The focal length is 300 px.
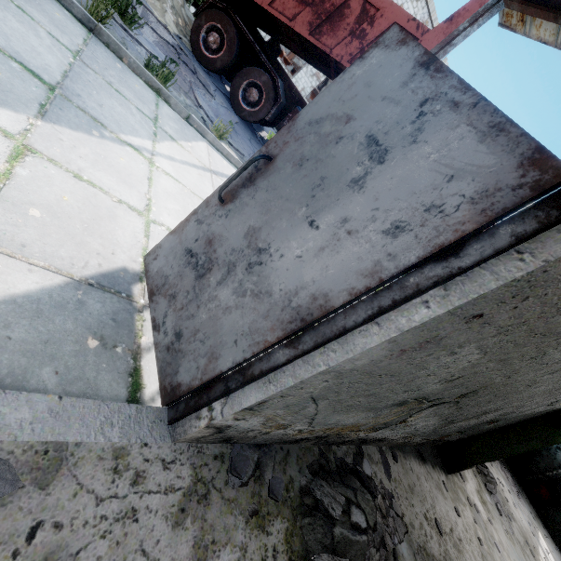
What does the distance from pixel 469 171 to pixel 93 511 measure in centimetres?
210

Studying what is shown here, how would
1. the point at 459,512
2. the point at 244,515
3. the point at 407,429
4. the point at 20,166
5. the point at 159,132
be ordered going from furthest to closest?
1. the point at 459,512
2. the point at 159,132
3. the point at 407,429
4. the point at 20,166
5. the point at 244,515

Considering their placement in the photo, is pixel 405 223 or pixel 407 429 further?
pixel 407 429

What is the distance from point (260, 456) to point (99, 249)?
195cm

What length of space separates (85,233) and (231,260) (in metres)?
1.21

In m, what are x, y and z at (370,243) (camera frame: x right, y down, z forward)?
(0.39, -0.16, 1.31)

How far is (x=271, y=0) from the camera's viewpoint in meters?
7.10

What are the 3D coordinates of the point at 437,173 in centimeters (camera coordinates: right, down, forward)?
(64, -43, 123)

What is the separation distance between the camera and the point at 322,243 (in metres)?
1.45

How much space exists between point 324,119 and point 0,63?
273 cm

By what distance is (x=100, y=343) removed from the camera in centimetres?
180

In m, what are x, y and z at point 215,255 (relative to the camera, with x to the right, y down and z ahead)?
(-0.41, -0.16, 1.87)

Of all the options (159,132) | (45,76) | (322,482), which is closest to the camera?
(322,482)

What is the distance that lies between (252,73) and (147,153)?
602cm

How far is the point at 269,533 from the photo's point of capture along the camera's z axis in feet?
6.29

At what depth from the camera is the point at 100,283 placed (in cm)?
203

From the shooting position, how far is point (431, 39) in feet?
22.7

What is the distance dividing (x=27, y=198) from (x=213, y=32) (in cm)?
818

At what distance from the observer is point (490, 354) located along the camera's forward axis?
1.70m

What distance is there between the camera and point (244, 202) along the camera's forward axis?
1.84 metres

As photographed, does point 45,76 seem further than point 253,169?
Yes

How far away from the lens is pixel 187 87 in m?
6.13

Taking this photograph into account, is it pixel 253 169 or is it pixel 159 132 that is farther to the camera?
pixel 159 132
